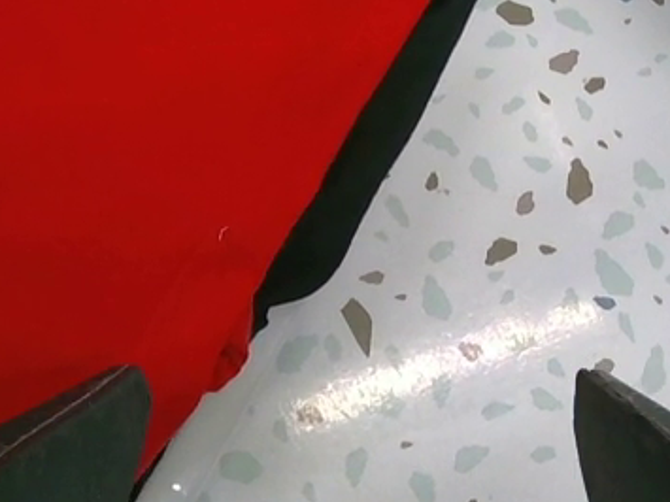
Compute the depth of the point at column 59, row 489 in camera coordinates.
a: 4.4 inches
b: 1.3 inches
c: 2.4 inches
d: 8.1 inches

a

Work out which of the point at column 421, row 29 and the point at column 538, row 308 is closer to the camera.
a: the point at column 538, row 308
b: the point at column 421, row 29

b

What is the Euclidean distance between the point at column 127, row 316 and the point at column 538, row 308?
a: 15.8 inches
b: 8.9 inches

b

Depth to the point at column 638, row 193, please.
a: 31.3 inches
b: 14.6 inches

b

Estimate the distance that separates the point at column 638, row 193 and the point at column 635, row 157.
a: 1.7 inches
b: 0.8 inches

b

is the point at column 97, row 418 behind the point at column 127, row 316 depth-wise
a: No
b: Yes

a

